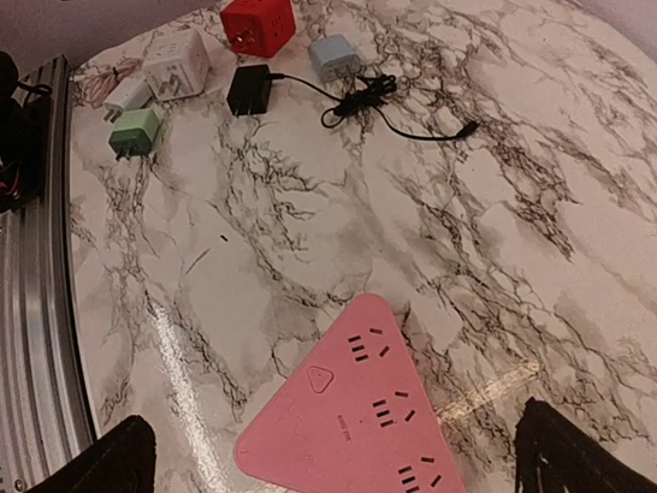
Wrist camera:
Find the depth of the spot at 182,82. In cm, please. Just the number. 40.0
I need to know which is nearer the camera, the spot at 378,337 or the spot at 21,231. spot at 378,337
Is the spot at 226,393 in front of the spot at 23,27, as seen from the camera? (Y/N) Y
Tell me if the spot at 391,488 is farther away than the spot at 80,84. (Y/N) N
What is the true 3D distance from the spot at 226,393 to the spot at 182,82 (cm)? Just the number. 31.7
